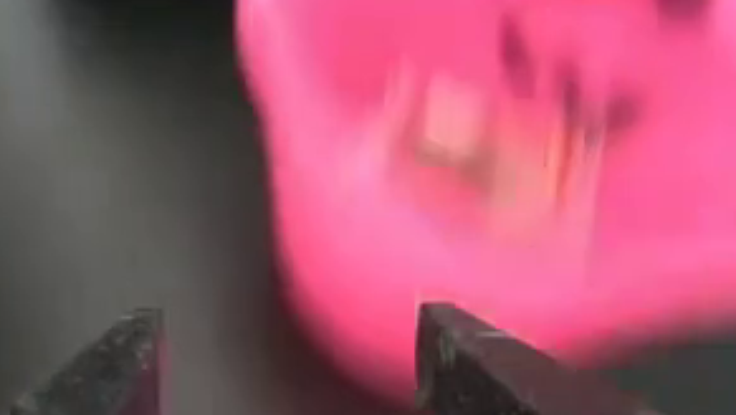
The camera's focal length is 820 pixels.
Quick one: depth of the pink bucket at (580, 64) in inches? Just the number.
11.3
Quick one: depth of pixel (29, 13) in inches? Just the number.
12.0
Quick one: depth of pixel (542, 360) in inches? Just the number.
3.7
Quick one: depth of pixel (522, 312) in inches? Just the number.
7.2
